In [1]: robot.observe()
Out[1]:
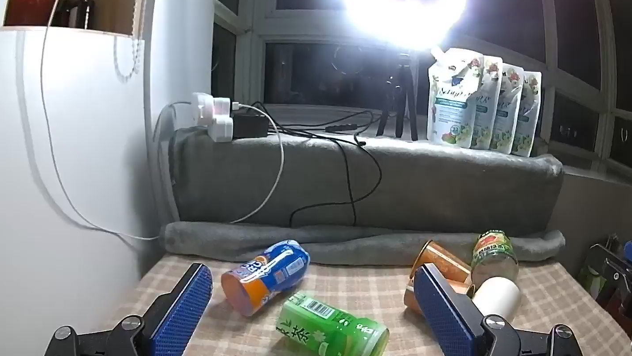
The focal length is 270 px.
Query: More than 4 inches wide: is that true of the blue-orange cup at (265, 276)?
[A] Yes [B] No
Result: [B] No
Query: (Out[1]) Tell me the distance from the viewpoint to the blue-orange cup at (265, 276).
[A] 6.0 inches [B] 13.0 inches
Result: [B] 13.0 inches
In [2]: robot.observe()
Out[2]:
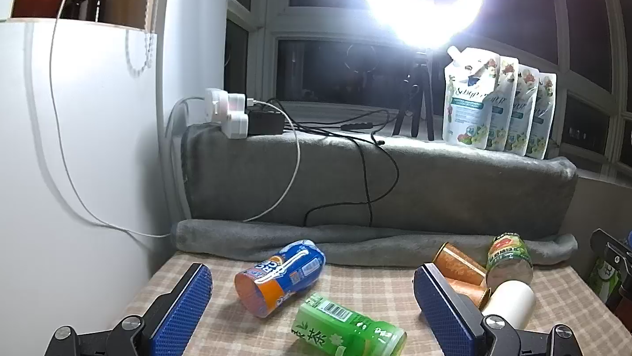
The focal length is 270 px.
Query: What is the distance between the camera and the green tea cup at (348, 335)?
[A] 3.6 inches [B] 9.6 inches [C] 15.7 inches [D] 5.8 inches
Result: [B] 9.6 inches
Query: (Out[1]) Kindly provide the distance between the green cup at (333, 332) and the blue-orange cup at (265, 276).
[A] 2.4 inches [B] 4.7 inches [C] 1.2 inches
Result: [B] 4.7 inches
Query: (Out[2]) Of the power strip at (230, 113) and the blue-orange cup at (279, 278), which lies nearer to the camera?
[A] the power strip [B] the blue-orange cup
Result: [B] the blue-orange cup
